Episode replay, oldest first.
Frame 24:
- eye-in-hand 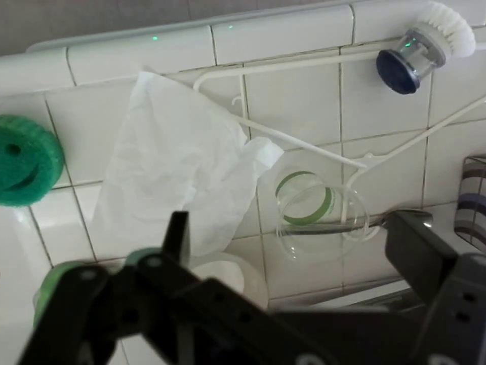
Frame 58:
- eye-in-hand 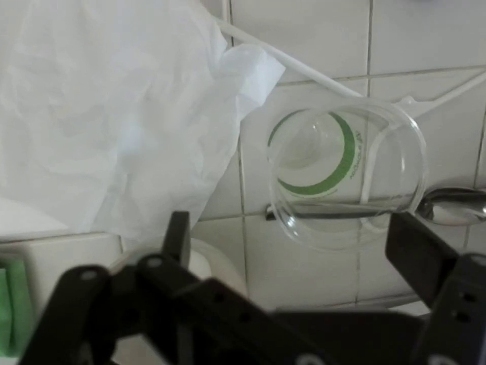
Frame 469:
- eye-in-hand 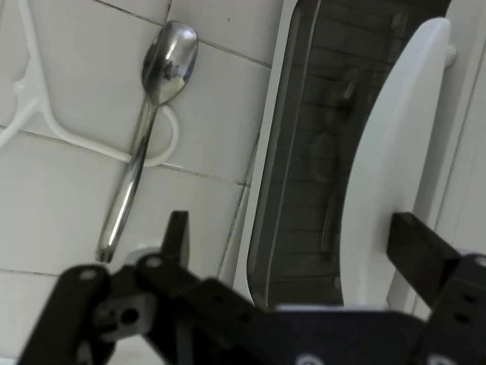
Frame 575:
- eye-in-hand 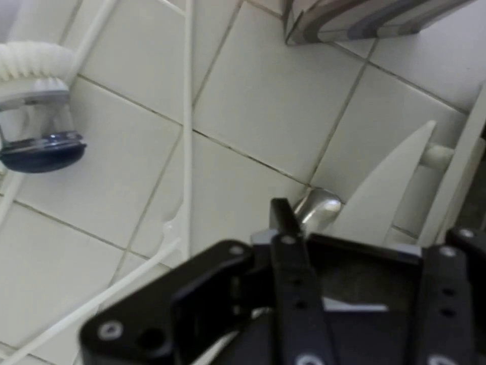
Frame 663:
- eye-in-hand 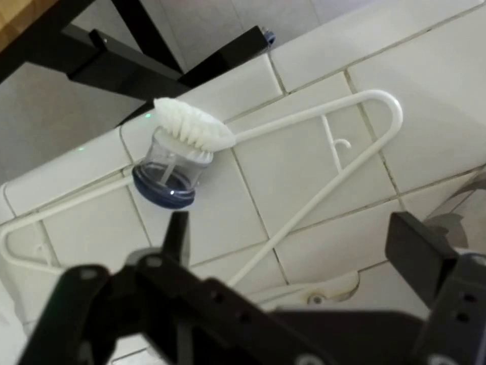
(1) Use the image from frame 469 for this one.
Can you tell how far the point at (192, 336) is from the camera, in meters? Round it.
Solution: 0.10 metres
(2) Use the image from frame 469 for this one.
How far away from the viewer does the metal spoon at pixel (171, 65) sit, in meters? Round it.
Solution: 0.28 metres
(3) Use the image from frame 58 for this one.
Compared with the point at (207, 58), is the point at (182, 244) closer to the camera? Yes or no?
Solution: Yes
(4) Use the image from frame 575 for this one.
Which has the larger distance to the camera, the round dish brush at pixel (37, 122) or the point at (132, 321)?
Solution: The round dish brush at pixel (37, 122)
